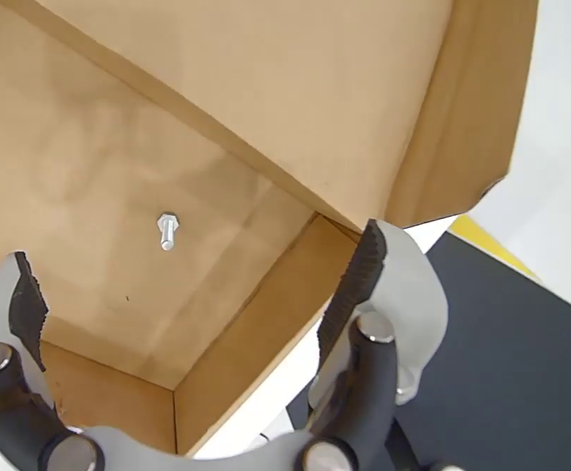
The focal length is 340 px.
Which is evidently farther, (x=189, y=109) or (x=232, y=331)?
(x=232, y=331)

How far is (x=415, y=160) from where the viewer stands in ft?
0.694

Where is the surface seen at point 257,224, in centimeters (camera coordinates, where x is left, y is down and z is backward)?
(2.3, -0.7, -24.6)

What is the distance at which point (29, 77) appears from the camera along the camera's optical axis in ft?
0.533

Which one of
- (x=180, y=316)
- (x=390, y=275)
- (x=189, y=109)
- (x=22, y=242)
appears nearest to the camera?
(x=390, y=275)

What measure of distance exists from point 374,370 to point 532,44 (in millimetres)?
212

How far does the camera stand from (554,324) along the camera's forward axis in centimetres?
75.9

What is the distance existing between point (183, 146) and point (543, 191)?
4.794 ft

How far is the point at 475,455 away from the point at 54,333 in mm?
805

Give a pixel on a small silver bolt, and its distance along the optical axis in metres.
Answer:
(165, 229), 0.215 metres

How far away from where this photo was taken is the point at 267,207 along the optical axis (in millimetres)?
243

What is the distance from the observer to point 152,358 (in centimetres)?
26.6

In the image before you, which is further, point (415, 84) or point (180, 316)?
point (180, 316)

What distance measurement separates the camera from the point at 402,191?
207 millimetres

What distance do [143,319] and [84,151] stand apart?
0.136 metres

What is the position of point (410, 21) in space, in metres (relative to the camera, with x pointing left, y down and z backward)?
(-0.078, -0.136, -0.231)

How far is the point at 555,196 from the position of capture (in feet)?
4.405

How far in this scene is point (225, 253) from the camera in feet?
0.813
